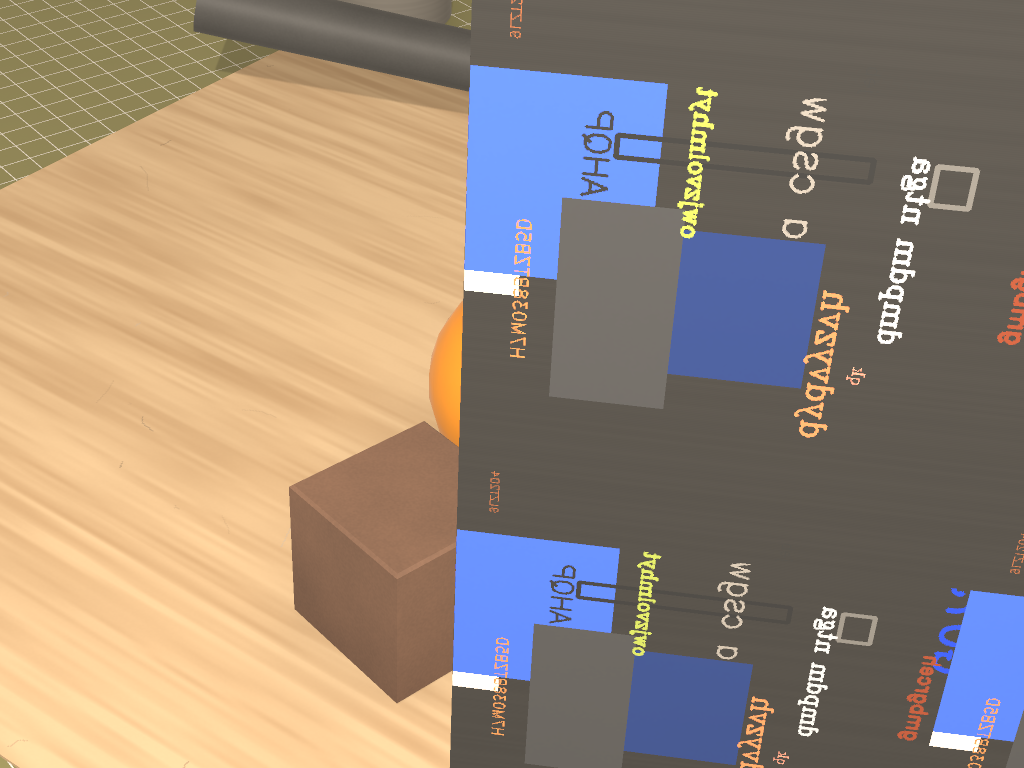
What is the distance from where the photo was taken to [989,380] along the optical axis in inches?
9.66

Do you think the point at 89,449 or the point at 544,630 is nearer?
the point at 544,630

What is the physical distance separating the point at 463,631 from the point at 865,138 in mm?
110

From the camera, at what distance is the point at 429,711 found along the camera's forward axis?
431 mm

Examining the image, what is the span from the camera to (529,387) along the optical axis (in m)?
0.257

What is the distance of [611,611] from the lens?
0.922ft

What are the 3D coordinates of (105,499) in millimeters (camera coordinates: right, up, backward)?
(-116, -33, -491)

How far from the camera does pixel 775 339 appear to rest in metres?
0.246

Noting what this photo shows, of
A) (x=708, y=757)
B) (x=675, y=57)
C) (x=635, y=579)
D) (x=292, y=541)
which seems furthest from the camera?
(x=292, y=541)

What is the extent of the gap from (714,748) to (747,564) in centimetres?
4.3

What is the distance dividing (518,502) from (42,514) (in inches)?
9.97

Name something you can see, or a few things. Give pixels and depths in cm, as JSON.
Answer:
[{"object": "block", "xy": [382, 557], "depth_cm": 41.2}]

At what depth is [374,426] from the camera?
0.524 metres

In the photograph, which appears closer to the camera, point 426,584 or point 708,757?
point 708,757

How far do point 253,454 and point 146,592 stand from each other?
6.4 centimetres

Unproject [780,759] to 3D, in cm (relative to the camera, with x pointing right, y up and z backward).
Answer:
(4.6, -6.4, -29.6)

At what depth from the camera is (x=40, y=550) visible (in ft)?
1.552

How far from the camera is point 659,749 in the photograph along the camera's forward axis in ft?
0.979
